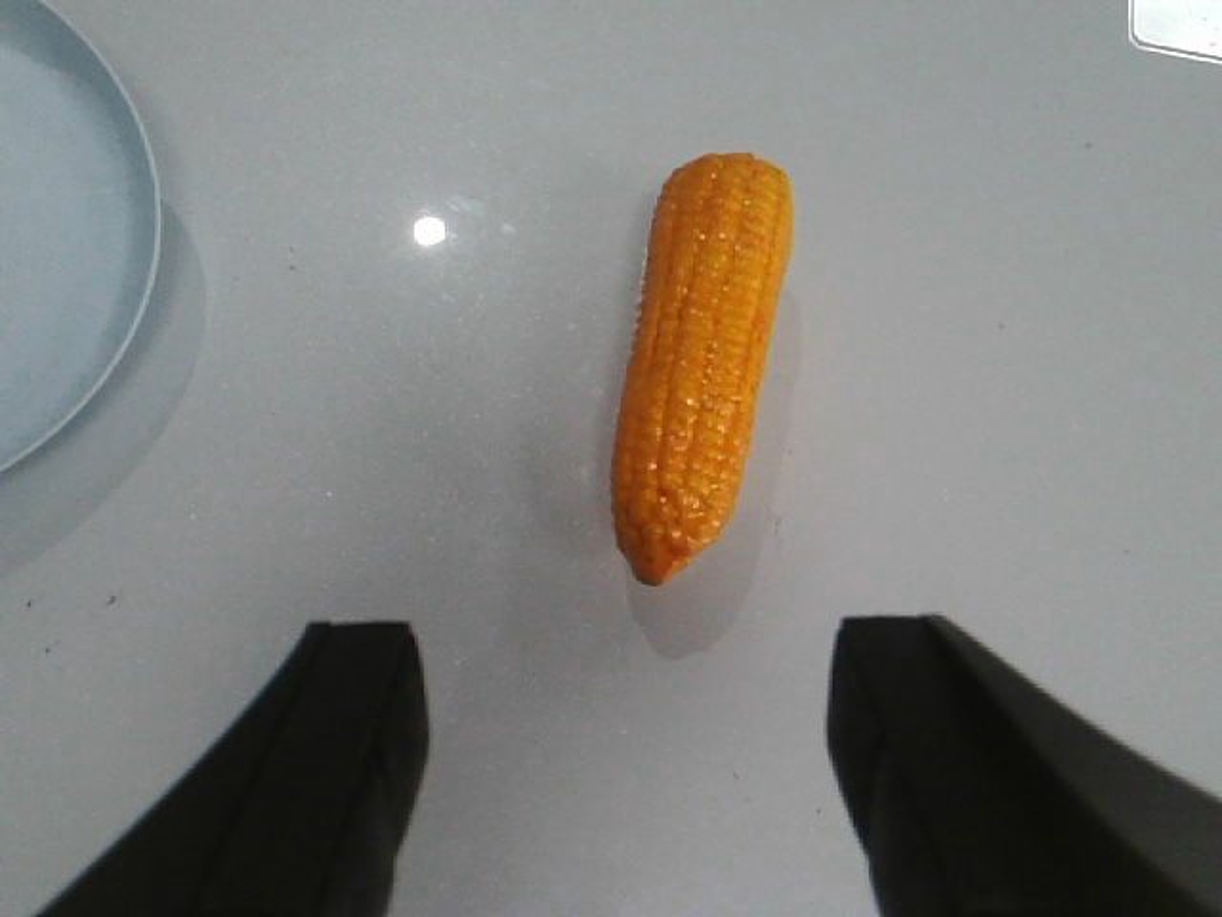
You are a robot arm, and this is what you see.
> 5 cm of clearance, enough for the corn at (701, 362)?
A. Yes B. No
A. Yes
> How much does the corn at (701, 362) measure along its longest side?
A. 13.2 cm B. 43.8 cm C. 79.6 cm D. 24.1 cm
A. 13.2 cm
